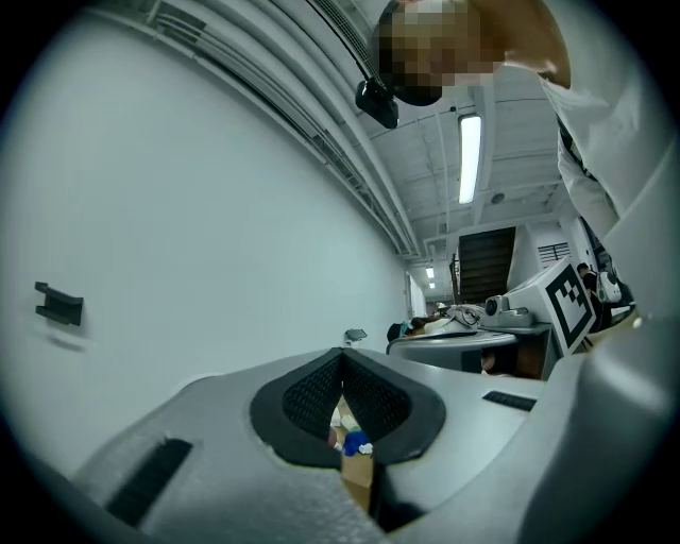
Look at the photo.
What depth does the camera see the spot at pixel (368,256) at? 2.04 metres.
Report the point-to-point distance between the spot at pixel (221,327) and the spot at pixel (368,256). 1.75 metres.
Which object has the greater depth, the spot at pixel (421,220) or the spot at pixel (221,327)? The spot at pixel (421,220).
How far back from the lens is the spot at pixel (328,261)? 1.33 metres.
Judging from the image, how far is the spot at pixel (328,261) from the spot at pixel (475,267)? 3.75 metres.
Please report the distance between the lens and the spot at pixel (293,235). 1.05 metres.
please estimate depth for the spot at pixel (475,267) 3.12 metres.
